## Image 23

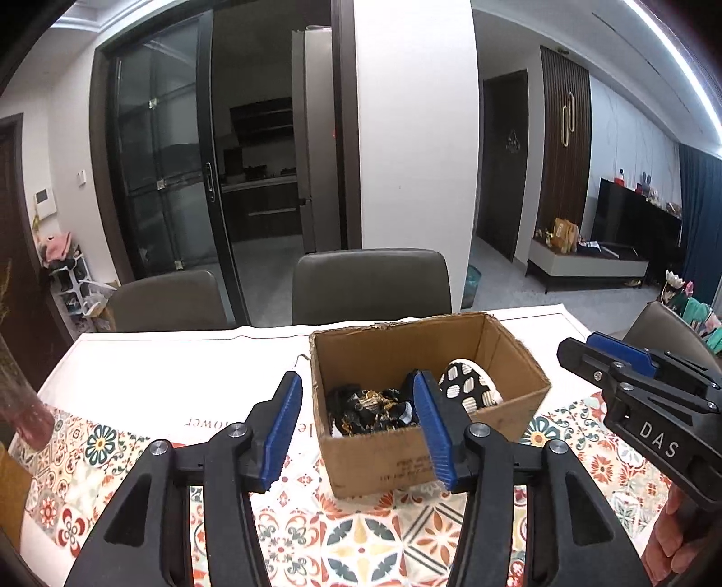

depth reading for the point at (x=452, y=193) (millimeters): 1226
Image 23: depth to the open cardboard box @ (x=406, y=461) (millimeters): 231
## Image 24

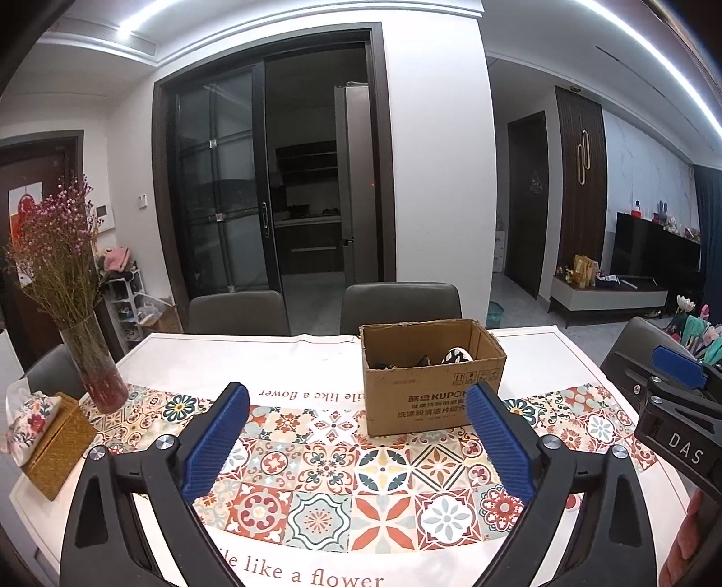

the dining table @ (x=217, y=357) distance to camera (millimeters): 707
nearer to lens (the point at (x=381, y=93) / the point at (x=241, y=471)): point at (x=241, y=471)
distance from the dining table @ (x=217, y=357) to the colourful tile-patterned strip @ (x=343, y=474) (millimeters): 511
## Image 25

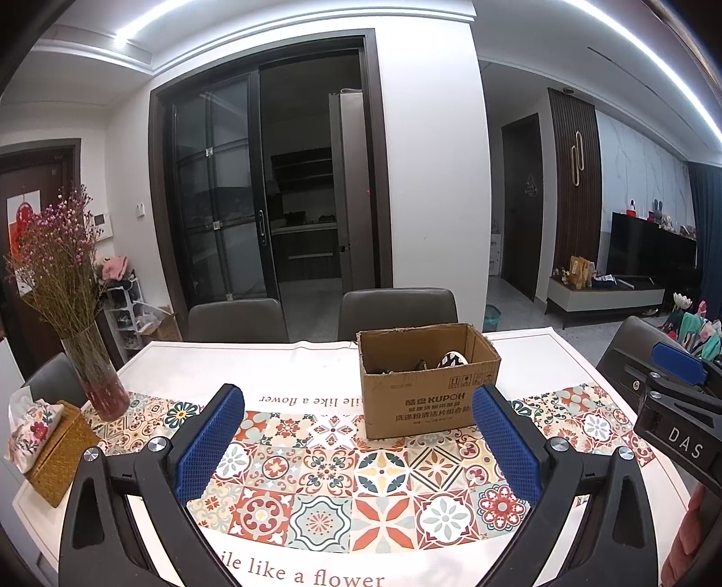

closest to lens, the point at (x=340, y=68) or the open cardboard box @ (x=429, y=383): open cardboard box @ (x=429, y=383)
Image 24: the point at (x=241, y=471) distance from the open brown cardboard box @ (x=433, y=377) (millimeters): 356
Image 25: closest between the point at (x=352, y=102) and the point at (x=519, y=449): point at (x=519, y=449)
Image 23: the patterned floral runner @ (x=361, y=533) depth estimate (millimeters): 236
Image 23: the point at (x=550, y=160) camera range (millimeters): 1757
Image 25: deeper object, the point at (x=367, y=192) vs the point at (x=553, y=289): point at (x=553, y=289)
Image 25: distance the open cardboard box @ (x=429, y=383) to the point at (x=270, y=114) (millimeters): 3634
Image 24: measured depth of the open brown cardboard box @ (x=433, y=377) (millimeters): 398
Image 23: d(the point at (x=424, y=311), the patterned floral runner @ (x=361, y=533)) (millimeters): 500
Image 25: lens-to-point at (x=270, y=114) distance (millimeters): 2732
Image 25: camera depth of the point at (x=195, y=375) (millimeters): 664
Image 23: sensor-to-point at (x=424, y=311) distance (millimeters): 645
